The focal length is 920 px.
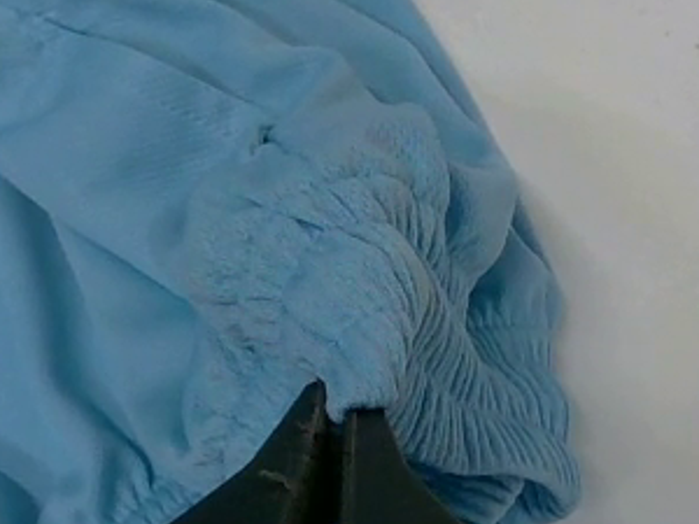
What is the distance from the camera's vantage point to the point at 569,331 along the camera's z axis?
0.251 metres

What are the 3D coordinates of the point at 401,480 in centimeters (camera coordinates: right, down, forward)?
(0.6, 2.5, 10.2)

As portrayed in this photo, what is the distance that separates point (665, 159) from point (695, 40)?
0.036 metres

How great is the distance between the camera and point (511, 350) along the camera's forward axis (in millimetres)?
236

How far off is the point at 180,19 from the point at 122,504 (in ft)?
0.431

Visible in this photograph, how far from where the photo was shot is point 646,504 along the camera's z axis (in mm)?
241

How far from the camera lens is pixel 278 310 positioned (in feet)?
0.579

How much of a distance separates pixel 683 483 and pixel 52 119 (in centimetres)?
19.6

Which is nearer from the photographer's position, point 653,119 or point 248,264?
point 248,264

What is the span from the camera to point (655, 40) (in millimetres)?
260

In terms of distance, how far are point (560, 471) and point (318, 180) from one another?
9.6 centimetres

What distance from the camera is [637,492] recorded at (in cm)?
24.2

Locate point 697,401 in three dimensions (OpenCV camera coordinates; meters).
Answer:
(0.095, 0.038, 0.244)

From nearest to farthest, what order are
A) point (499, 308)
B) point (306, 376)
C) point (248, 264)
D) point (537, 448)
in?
1. point (306, 376)
2. point (248, 264)
3. point (537, 448)
4. point (499, 308)

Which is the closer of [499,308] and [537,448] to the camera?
[537,448]

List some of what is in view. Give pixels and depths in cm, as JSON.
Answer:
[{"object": "bunched stretchy waistband", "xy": [357, 275], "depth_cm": 16.6}]

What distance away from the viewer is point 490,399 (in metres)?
0.201

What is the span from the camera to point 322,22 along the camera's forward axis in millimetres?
258
